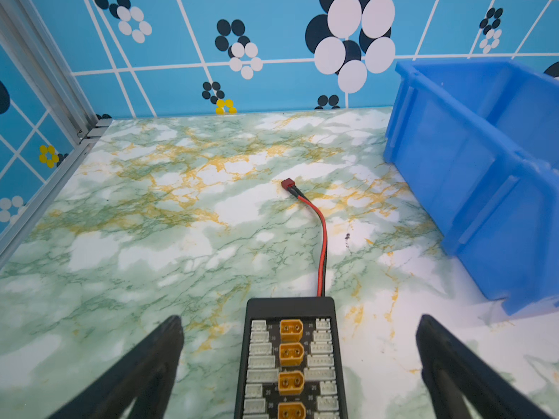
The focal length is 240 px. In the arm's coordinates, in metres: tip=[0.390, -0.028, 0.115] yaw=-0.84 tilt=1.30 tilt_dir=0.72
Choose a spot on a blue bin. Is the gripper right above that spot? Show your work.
Blue bin: pixel (505, 148)
Going straight down, the gripper lands at: (289, 382)
Error right in the picture: about 0.150 m
Error up in the picture: about 0.107 m
Picture right, in the arm's axes = (cos(yaw), sin(yaw)) = (cos(-0.84), sin(-0.84)) = (0.667, -0.745)
Picture up, in the arm's axes = (-sin(yaw), cos(yaw)) = (0.745, 0.667)
Move = error right * picture right + error up * picture up = 0.150 * (0.667, -0.745) + 0.107 * (0.745, 0.667) = (0.180, -0.040) m
Goal = tip + move = (0.390, -0.028) + (0.180, -0.040) = (0.570, -0.068) m
Distance to move = sqrt(0.180^2 + (-0.040)^2) = 0.184 m
Lined up (within 0.02 m)? 0.184 >= 0.02, so no
